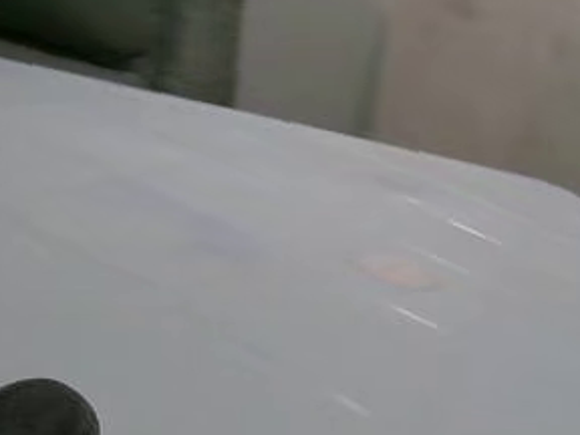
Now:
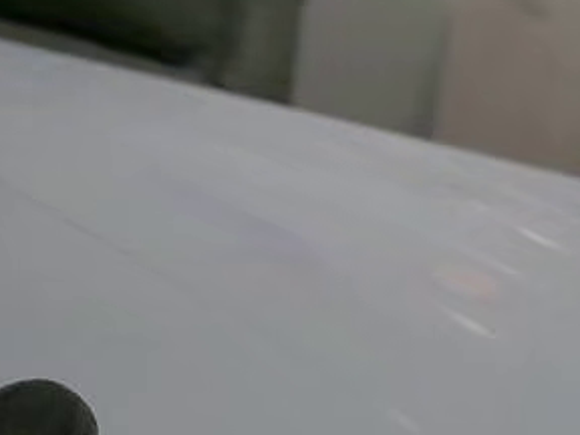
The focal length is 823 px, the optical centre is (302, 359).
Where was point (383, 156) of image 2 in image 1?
[320, 154]
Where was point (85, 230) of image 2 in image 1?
[25, 227]
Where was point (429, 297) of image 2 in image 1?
[359, 284]
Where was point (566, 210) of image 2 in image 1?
[497, 203]
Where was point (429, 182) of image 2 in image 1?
[364, 178]
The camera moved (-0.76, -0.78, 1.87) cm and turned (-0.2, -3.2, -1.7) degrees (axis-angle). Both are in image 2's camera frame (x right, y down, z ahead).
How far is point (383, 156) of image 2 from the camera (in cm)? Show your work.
Match in image 1: (320, 154)
Lens distortion: small
Corrected for the turn = (320, 154) rotated by (0.2, 3.2, 1.7) degrees = (372, 152)
Disparity in x = 372 - 383 = -11 px
Pixels from centre = 372 - 302 = 70 px
Depth = (focal length * move right - pixels from centre * move ahead) / disparity = (823 * (-0.76) - 70 * 1.87) / (-11) = (-625.48 - 130.9) / (-11) = -756.38 / (-11) = 68.8 cm
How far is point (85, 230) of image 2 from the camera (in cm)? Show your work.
Match in image 1: (25, 227)
Lens distortion: small
Corrected for the turn = (25, 227) rotated by (0.2, 3.2, 1.7) degrees = (79, 219)
Disparity in y = 219 - 230 = -11 px
Pixels from centre = 219 - 359 = -140 px
Depth = (focal length * move down - pixels from centre * move ahead) / disparity = (823 * (-0.78) - (-140) * 1.87) / (-11) = (-641.94 - (-261.8)) / (-11) = -380.14 / (-11) = 34.6 cm
